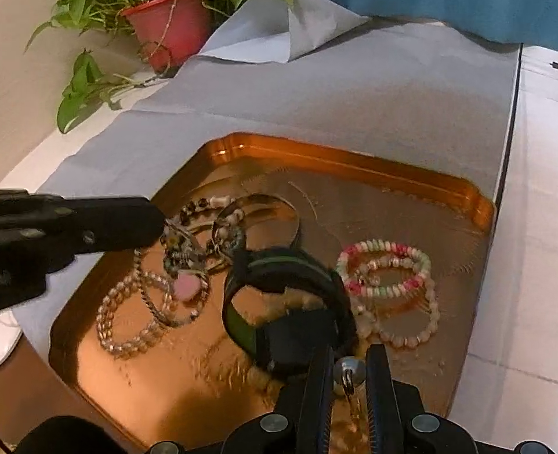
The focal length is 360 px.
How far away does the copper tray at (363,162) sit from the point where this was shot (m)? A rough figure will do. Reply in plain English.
0.28 m.

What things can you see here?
A copper-coloured tray, beaded bracelets, a black watch-like band, a grey cloth, a potted plant and dark gripper parts.

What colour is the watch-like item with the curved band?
Black

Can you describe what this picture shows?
A robot gripper reaches over a shiny copper-coloured tray holding beaded bracelets and a black watch-like band, with a potted plant behind it.

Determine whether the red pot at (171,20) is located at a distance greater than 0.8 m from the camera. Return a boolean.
false

